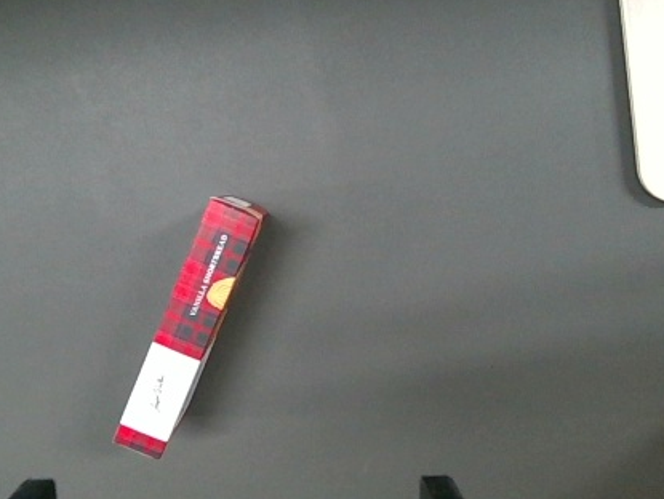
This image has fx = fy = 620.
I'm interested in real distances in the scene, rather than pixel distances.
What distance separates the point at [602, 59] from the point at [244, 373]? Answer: Somewhere around 42.2 cm.
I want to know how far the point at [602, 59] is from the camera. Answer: The depth is 56.6 cm.
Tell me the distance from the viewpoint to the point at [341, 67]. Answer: The depth is 55.1 cm.
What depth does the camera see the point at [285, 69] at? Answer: It's 54.9 cm away.
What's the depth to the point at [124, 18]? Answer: Depth: 53.2 cm.
